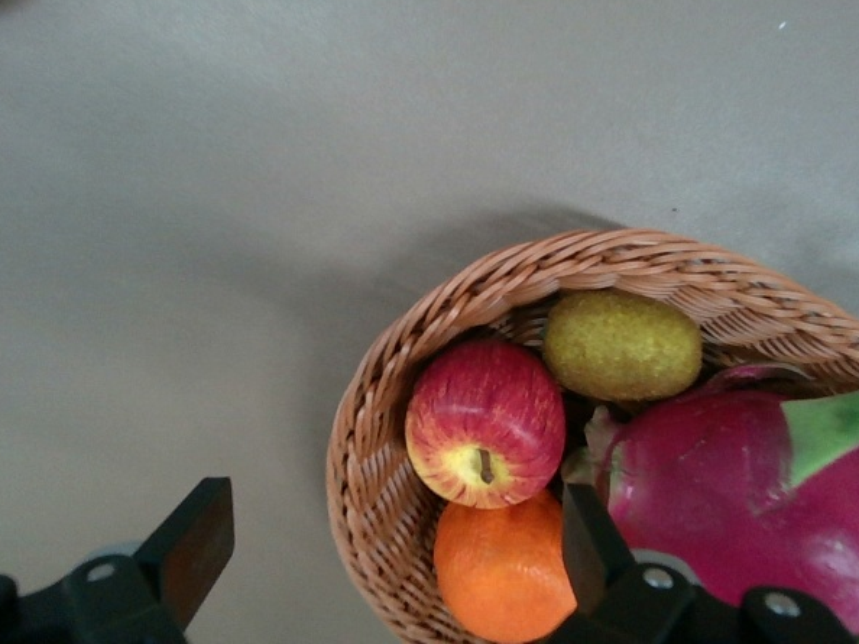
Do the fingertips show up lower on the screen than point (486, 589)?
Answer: No
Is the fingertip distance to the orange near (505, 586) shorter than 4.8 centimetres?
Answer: No
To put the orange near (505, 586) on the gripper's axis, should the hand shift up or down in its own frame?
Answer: Down
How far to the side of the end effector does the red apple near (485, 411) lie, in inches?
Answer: 1.2 inches to the right
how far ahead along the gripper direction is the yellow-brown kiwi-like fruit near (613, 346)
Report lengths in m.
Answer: 0.068 metres
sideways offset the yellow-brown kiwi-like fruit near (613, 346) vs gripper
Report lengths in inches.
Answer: 3.3 inches to the right
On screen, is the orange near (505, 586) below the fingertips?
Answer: Yes
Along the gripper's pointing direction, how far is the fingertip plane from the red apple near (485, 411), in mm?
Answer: 58 millimetres
